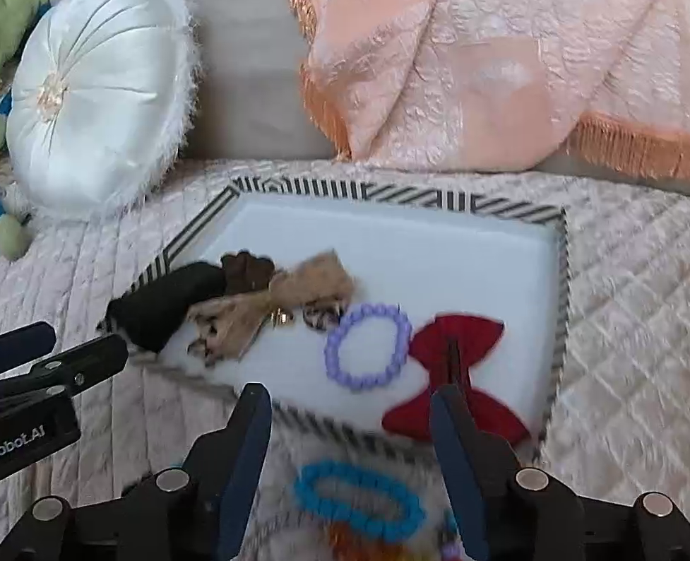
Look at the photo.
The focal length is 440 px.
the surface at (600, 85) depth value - 33.9 centimeters
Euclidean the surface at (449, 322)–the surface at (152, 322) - 22.3 centimeters
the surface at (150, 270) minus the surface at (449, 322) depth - 7.5 centimeters
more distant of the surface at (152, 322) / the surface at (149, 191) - The surface at (149, 191)
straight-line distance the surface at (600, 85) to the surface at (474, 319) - 27.4 centimeters
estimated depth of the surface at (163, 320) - 32.2 centimeters
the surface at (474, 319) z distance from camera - 28.4 centimeters
